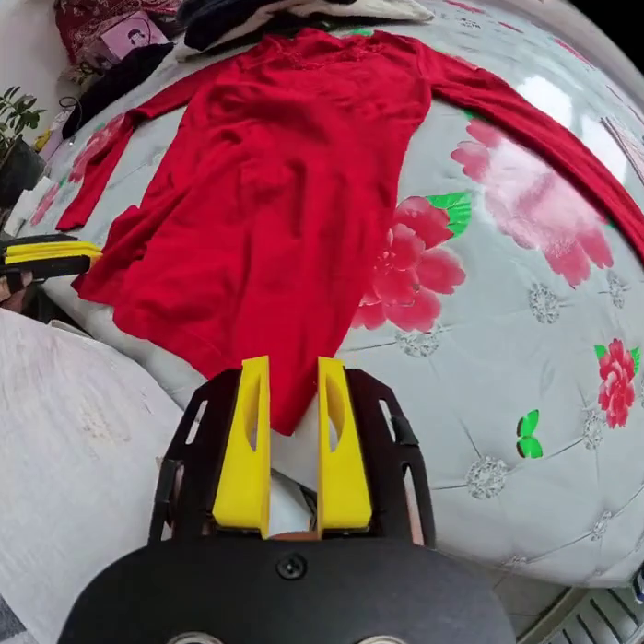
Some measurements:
I wonder if point <126, 198> is further away from the camera than point <372, 435>. Yes or no?
Answer:
Yes.
State how much farther from the camera point <60, 297> is than point <460, 389>.
Answer:
0.11 metres.
What's the camera depth reading for point <401, 283>?
Answer:
0.19 metres.
